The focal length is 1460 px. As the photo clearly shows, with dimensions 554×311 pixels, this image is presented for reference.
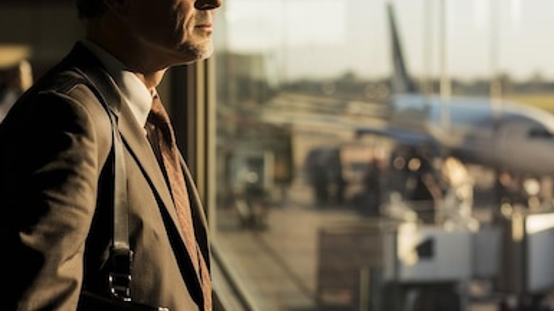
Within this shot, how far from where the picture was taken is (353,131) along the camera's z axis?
23624 millimetres

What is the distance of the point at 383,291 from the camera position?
2484 centimetres

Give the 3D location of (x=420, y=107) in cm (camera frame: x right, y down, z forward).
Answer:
(397, -133, 4012)

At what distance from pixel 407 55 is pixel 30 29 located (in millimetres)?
15149

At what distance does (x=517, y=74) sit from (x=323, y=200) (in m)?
28.1

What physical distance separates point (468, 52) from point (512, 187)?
3506 mm

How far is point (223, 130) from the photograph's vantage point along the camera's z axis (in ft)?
29.5

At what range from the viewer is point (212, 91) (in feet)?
20.6

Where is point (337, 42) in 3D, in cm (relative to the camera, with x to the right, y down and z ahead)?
(76, -142, 1823)

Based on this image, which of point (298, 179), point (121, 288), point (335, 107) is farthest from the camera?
point (335, 107)

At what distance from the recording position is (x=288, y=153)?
14.0m

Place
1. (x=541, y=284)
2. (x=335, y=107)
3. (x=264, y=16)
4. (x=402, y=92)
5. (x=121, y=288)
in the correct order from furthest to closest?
1. (x=402, y=92)
2. (x=541, y=284)
3. (x=335, y=107)
4. (x=264, y=16)
5. (x=121, y=288)

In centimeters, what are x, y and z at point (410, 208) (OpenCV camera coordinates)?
(255, 100, 2769)

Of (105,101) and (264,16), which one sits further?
(264,16)

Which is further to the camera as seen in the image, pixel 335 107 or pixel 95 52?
pixel 335 107

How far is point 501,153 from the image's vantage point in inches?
1463

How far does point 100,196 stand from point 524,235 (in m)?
23.6

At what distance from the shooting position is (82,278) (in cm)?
146

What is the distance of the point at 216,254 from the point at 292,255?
9.92 meters

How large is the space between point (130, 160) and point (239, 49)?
906 cm

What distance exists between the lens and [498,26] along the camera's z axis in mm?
42434

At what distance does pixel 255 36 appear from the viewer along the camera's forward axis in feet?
36.4

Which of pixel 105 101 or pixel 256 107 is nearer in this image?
pixel 105 101
